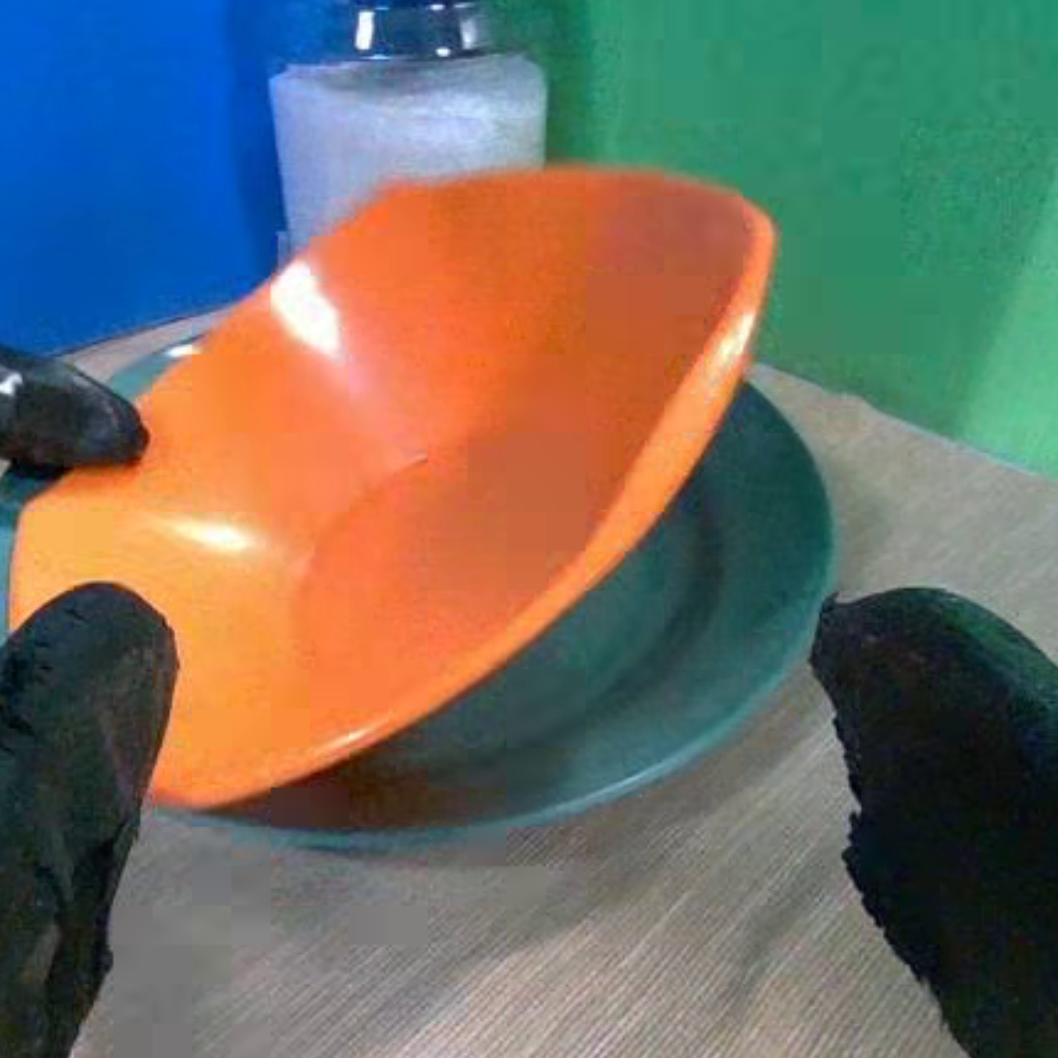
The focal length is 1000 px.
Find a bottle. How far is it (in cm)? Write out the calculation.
Position in the image: (409, 72)
Endpoints: (271, 104), (544, 104)
Apparent size = 544 - 271 = 273 px
Real size: about 10.6 cm
Distance = focal length * real size / apparent size = 1000 * 10.6 / 273 = 38.8 cm
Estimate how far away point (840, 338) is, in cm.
36.6
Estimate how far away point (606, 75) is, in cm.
39.3
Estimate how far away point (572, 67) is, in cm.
40.3
